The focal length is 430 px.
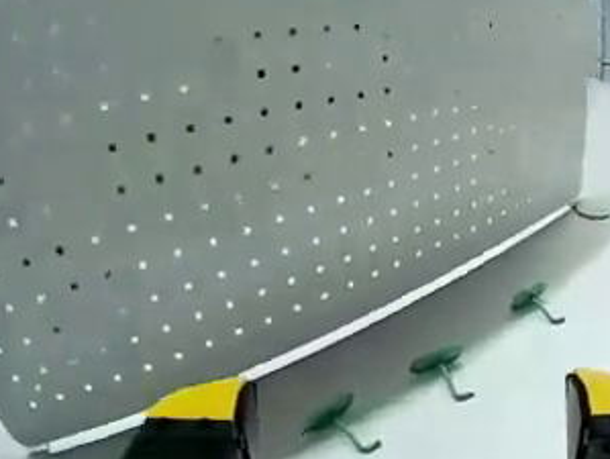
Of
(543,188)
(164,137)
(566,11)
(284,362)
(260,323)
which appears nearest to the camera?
(164,137)

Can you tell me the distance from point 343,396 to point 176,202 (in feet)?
0.595

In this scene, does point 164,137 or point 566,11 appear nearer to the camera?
point 164,137

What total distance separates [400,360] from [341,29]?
261 millimetres

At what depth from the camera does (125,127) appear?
241 mm

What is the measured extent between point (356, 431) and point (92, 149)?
0.816 ft

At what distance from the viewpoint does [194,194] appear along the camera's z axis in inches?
10.87

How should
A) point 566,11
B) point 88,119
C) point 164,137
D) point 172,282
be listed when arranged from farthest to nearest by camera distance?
point 566,11 > point 172,282 > point 164,137 > point 88,119

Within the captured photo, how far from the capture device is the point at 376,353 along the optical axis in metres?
0.351

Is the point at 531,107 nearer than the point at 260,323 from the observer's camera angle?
No

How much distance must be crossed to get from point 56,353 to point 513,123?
0.465 meters

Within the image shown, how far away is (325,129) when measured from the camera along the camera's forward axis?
0.305 m

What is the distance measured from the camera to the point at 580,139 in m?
0.488

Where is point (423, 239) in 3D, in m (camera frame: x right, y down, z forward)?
(0.109, 0.010, 0.391)

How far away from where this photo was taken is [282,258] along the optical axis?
0.323 meters

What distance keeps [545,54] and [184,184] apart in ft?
1.318

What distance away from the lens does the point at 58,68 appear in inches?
8.22

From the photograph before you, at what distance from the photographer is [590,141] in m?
0.793

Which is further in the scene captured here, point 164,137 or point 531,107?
point 531,107

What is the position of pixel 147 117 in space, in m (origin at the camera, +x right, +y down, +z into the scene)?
(-0.098, -0.064, 0.245)

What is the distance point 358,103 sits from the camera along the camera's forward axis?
0.310 m

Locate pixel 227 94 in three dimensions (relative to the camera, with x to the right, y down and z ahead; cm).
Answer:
(-5.2, -8.3, 26.3)

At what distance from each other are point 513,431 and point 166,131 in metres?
0.298
